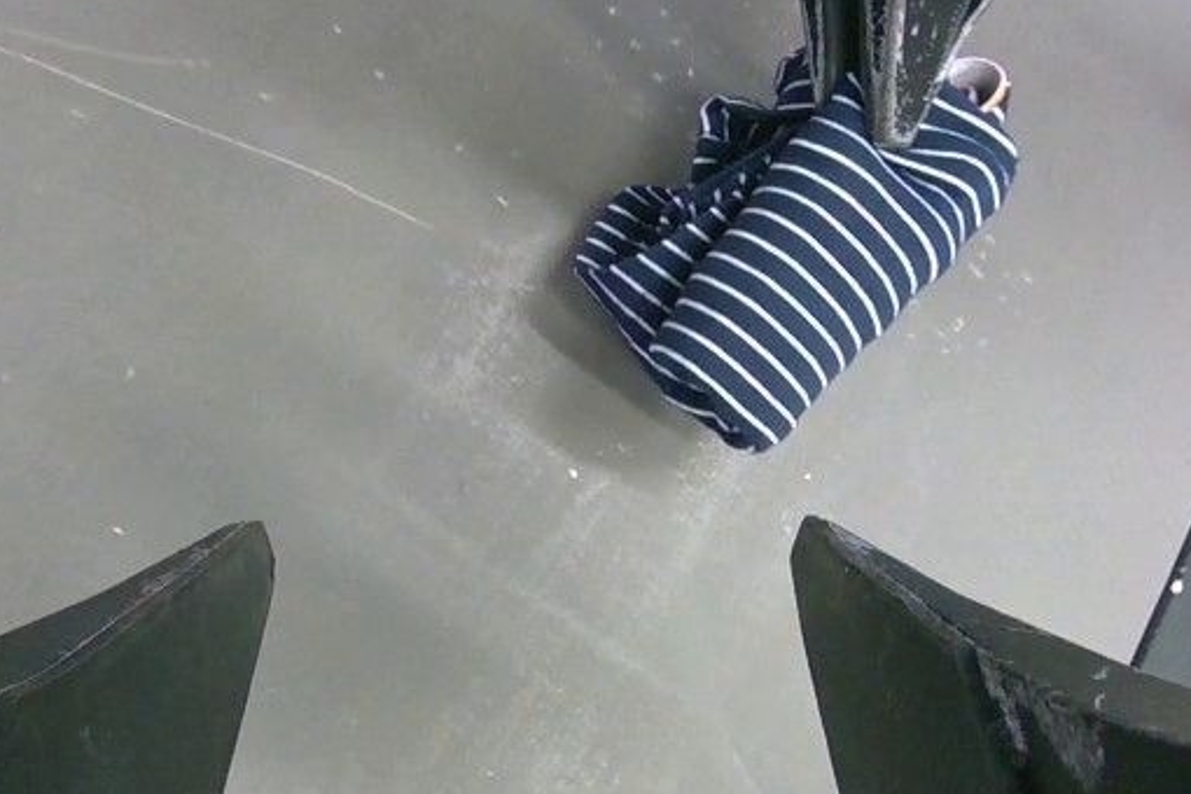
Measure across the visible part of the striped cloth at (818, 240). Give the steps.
Actual span: about 6.9 cm
Opposite edges: (703, 129), (896, 316)
Apparent span = sqrt((896 - 703)^2 + (316 - 129)^2) = 269 px
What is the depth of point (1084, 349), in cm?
30.2
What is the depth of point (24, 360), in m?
0.221
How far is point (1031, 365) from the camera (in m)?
0.296
